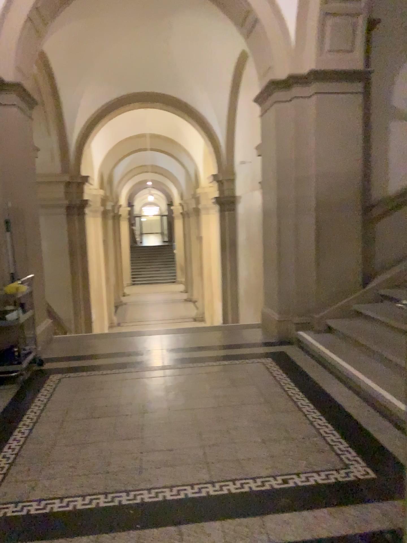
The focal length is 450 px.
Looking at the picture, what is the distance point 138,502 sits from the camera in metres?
2.35

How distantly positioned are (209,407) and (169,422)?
38 centimetres

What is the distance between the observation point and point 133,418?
3373mm

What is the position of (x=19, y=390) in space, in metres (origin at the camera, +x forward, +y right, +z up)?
(4.00, -1.66, -1.08)

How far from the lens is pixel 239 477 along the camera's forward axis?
2545 millimetres

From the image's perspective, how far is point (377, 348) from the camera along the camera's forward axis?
4125mm

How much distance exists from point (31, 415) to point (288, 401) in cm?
202

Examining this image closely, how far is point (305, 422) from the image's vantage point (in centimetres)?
321

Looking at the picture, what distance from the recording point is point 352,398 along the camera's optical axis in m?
3.61

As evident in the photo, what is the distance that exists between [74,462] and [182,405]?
3.38ft

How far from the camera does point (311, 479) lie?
250cm

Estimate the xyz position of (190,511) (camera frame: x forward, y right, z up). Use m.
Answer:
(2.26, -0.07, -1.22)

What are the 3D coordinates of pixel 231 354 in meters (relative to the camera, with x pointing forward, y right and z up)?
(4.90, 0.29, -0.92)

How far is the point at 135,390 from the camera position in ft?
12.9

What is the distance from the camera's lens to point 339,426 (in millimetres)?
3135
